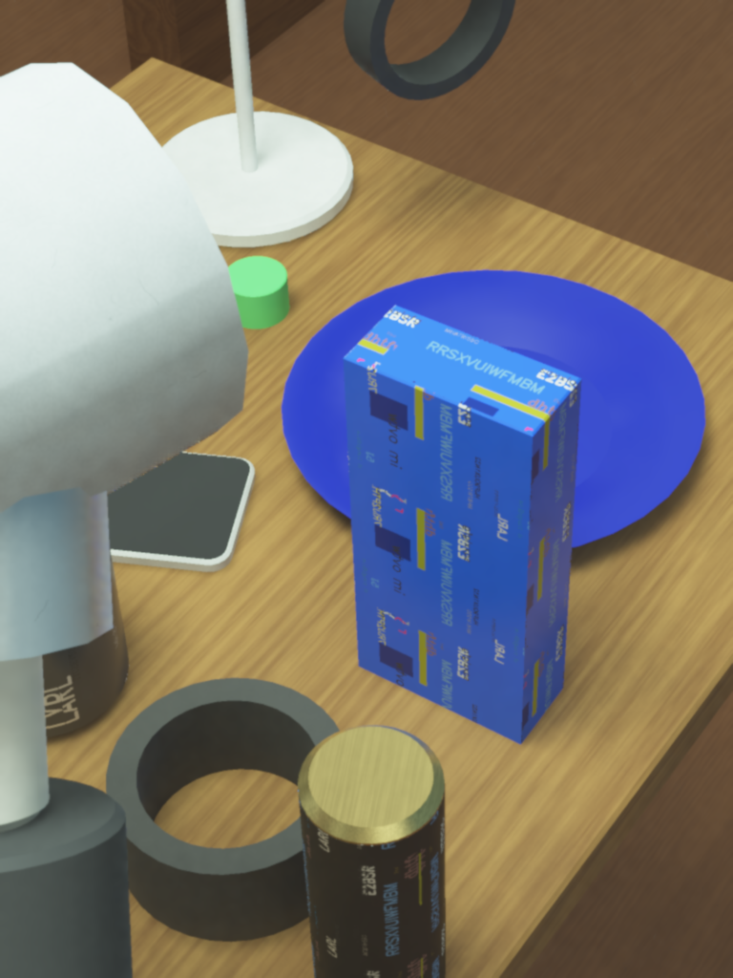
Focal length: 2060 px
Q1. Quick one: the cylinder located at (x=260, y=291) nearer the lens than the can located at (x=374, y=855)? (yes/no)
A1. No

Q2. what is distance of pixel (x=409, y=929) to the camera
In centimeters, please. Leave out the unit.
A2. 76.6

Q3. Measure how far pixel (x=490, y=116) and the cylinder located at (x=260, y=291) are from each other. In centimeters, please. Leave out the unit.
A3. 173.1

Q4. Tell me the distance between the camera and the box located at (x=461, y=518). In centimeters, please. Leave out the unit.
A4. 83.7

Q5. What's the z-distance of pixel (x=490, y=116) from the camera? In centimeters, please. Leave out the unit.
A5. 277.7

Q6. i need the depth for pixel (x=596, y=480)
In centimeters, please. Leave out the unit.
A6. 102.2

